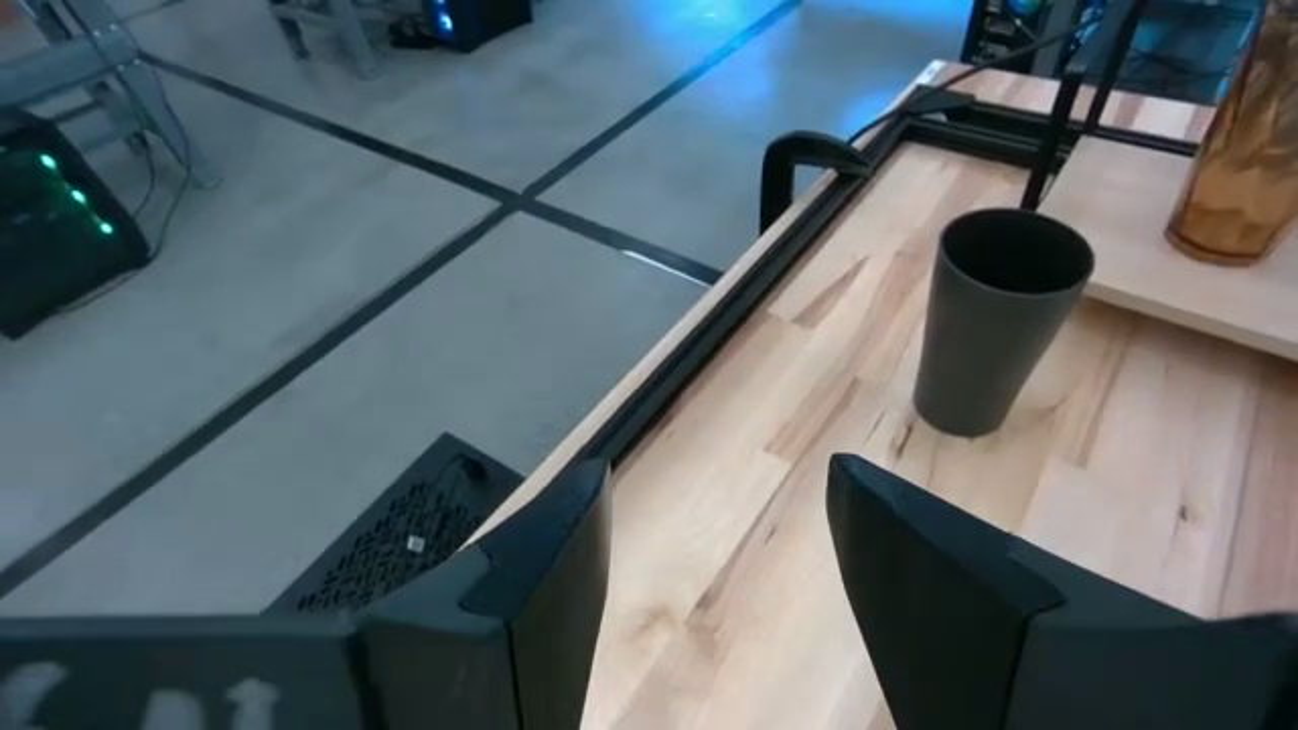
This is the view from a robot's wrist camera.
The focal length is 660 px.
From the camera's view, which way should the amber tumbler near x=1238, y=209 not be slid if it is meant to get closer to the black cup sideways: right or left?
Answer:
right
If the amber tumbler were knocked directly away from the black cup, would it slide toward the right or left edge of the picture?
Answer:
right
